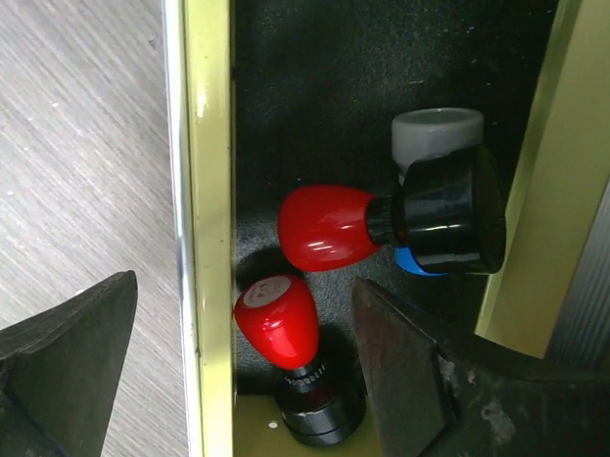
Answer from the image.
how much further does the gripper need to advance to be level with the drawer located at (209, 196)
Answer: 0.4 inches
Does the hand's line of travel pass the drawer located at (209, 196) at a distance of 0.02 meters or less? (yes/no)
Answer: no
